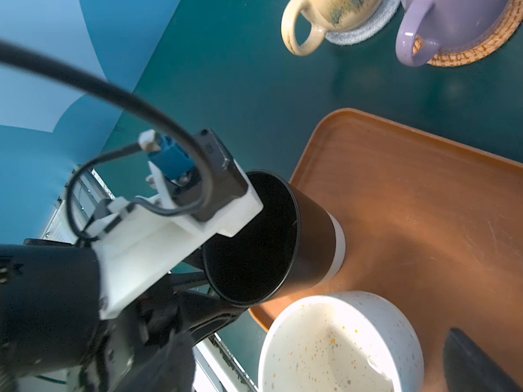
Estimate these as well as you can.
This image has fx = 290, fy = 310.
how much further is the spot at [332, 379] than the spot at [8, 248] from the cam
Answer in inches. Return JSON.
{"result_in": 3.0}
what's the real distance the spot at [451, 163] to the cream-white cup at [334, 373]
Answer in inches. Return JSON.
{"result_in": 7.5}
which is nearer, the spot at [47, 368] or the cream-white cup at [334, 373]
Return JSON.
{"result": "spot at [47, 368]"}
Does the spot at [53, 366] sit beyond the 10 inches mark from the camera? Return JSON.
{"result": false}
